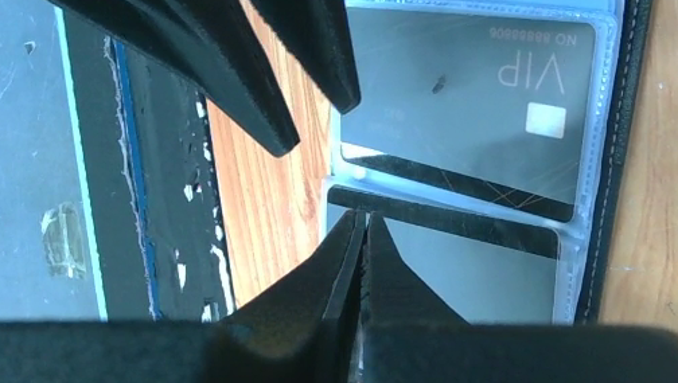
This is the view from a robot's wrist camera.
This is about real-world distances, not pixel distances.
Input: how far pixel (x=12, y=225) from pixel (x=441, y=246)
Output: Around 37.4 cm, point to point.
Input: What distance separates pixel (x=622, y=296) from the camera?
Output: It's 15.5 cm away.
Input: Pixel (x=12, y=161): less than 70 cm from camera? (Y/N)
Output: Y
